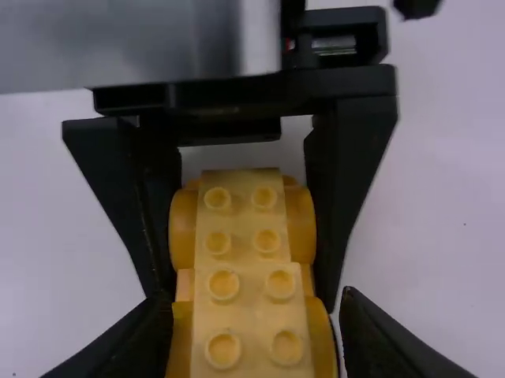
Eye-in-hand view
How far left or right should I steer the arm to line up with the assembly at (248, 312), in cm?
left by 0.2
